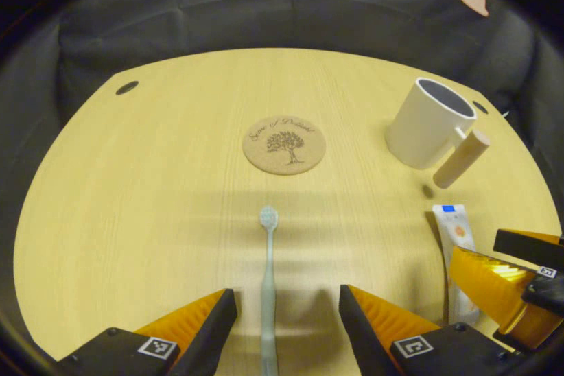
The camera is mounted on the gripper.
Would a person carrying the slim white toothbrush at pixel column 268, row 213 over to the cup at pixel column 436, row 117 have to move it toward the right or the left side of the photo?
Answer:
Right
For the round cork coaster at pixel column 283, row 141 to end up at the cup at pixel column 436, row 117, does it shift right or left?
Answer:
Right
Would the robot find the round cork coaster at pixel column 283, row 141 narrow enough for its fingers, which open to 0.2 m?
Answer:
Yes
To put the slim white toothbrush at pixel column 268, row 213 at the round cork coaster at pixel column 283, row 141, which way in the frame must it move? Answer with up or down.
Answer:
Up
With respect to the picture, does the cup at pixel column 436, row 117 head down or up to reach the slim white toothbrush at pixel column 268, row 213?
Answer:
Down
